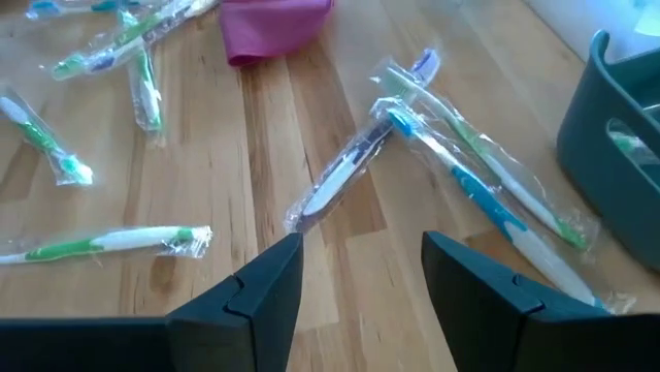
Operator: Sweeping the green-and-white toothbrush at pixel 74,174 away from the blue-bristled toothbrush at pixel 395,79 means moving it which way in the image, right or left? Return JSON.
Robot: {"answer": "left"}
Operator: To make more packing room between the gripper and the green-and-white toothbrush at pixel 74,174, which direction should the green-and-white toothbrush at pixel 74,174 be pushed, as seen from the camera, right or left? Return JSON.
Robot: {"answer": "left"}
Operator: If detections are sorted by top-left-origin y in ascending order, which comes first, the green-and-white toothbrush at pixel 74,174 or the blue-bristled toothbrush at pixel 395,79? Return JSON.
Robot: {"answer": "the blue-bristled toothbrush"}
